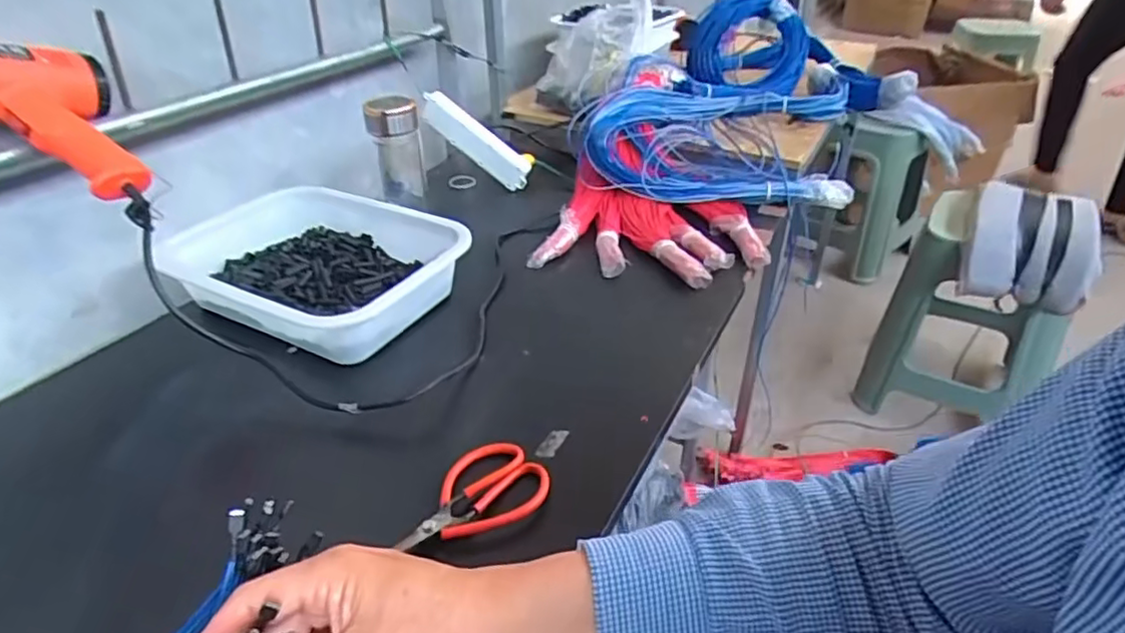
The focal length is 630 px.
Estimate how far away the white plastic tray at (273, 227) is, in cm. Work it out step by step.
Edges: (168, 237), (433, 308)
Physical span: about 32.5 cm
Span in pixels = sqrt((433 - 168)^2 + (308 - 237)^2) = 274 px
Distance = focal length * physical span / span in pixels = 630 * 32.5 / 274 = 74.7 cm
